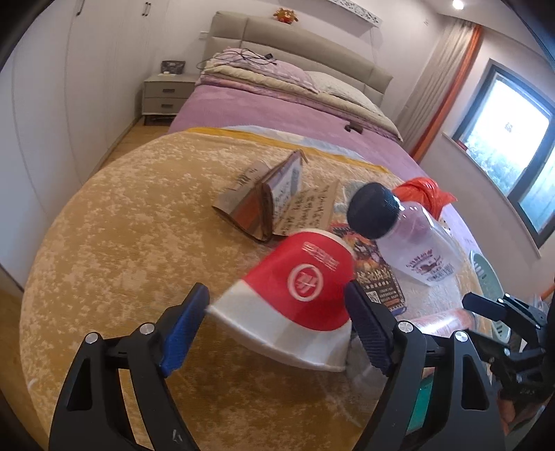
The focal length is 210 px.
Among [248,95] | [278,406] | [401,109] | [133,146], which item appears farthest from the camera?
[401,109]

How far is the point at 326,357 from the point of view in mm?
97

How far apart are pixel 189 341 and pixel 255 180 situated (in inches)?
5.96

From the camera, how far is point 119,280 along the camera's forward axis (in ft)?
0.349

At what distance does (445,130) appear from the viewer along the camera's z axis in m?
1.568

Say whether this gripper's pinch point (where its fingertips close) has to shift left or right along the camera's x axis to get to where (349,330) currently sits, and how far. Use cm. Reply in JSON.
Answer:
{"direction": "right", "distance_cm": 4.1}

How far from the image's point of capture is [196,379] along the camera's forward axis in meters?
0.092

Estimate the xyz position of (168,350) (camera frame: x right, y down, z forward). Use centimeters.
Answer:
(-4.1, 4.5, 6.2)

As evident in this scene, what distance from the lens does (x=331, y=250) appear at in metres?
0.116

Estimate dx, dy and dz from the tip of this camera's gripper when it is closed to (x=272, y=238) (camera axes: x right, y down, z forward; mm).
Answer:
(-5, -28, 34)

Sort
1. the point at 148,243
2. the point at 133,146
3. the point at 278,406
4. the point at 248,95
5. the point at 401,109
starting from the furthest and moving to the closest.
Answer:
the point at 401,109 → the point at 133,146 → the point at 248,95 → the point at 148,243 → the point at 278,406

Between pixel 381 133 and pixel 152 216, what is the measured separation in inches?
73.57

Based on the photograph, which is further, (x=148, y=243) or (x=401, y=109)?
(x=401, y=109)

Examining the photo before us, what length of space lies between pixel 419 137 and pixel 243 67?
6.369ft

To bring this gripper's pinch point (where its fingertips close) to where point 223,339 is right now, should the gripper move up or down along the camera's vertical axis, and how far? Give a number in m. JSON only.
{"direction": "down", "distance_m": 0.031}

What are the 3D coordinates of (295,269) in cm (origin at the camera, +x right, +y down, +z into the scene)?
(0.9, 2.1, 10.9)

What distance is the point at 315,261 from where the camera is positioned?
11.2 cm

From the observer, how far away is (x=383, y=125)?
4.933 feet

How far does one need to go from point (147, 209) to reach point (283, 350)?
0.137m

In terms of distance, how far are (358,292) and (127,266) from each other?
14.0cm

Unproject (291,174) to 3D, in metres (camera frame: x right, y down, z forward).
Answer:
(0.011, -0.045, 0.169)

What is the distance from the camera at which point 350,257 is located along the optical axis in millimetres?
119

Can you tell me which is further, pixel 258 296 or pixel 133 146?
pixel 133 146

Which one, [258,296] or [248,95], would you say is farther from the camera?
[248,95]

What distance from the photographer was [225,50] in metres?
1.105

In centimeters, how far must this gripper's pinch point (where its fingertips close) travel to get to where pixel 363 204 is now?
7.6

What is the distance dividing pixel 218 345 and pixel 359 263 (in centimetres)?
11.8
